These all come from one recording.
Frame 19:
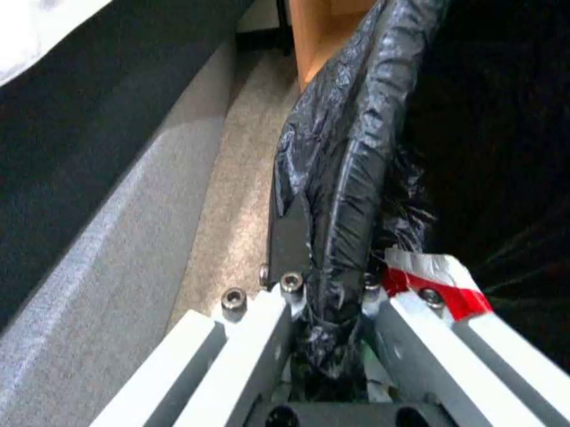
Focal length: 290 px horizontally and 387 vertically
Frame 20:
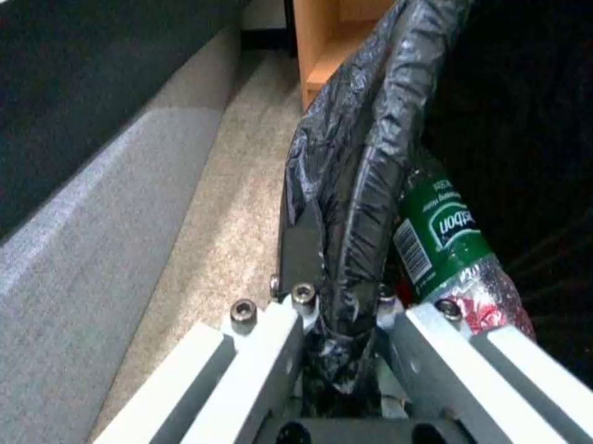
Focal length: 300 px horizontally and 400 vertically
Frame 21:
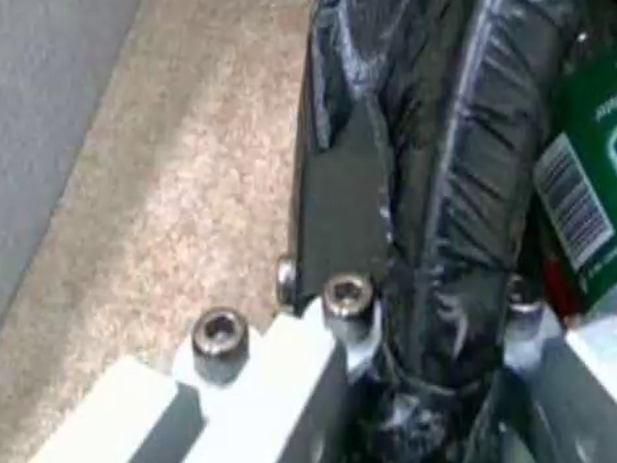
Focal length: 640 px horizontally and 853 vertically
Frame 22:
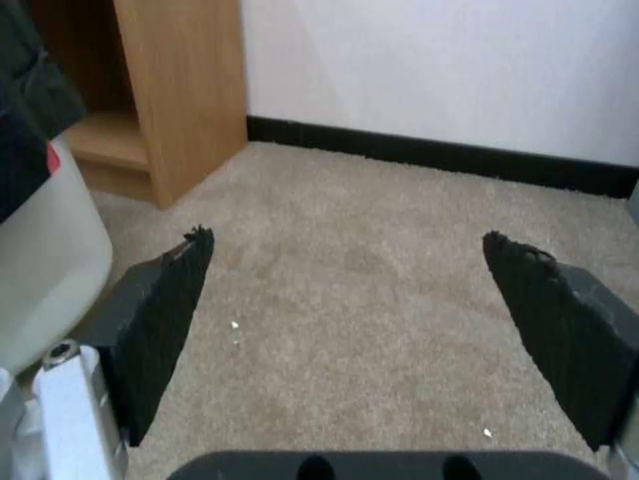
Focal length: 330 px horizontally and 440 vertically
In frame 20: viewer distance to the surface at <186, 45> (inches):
17.4
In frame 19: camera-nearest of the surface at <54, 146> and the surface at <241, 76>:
surface at <54, 146>
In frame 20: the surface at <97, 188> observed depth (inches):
12.9
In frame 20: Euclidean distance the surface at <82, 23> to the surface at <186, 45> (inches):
6.8
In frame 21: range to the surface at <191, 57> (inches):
23.3
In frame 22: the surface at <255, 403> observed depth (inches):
13.1
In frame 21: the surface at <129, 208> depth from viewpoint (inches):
19.6
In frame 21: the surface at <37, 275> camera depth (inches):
18.4
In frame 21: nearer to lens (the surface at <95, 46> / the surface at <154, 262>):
surface at <154, 262>
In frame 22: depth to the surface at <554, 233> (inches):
21.8
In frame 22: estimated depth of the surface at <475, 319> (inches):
16.3
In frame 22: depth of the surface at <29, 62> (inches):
10.5
